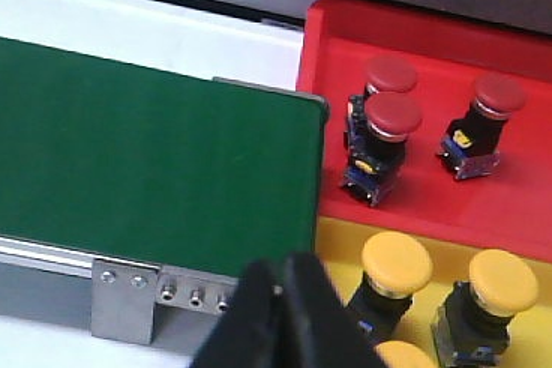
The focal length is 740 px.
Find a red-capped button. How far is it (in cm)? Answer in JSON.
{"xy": [392, 74], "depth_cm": 50.9}
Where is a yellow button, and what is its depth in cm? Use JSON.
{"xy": [504, 287], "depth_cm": 38.9}
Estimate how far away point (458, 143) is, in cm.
53.6
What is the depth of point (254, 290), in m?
0.099
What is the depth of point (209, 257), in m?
0.379
